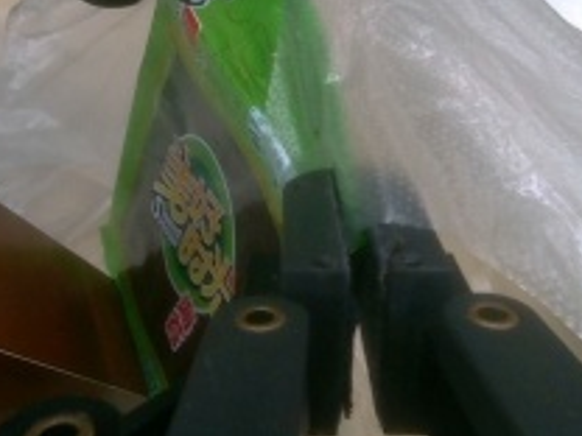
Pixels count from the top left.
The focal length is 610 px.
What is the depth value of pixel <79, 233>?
around 0.253 m
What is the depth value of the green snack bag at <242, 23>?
around 0.117 m
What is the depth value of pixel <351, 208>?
around 0.090 m
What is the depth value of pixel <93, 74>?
around 0.282 m
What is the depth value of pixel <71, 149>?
around 0.270 m
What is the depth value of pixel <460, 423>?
around 0.063 m
